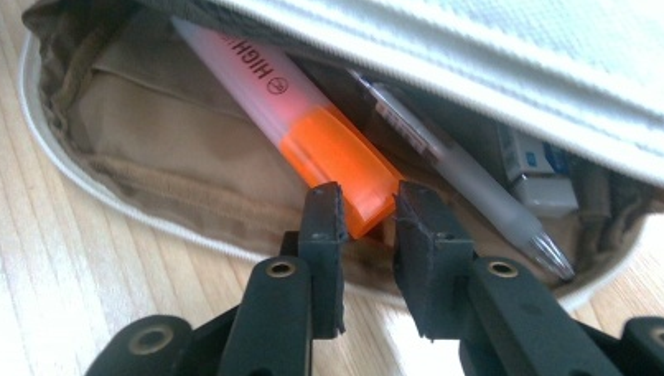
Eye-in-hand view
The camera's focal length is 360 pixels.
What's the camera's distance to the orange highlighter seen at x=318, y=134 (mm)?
Approx. 101 millimetres.
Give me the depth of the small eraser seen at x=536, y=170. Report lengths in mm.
Approx. 122 millimetres.
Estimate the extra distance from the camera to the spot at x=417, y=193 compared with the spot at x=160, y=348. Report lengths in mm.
Approx. 38 millimetres.
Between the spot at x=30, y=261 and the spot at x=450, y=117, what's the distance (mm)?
Approx. 159 millimetres.
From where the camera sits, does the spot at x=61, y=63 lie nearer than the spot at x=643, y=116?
Nope.
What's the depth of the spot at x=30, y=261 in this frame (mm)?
Approx. 121 millimetres.
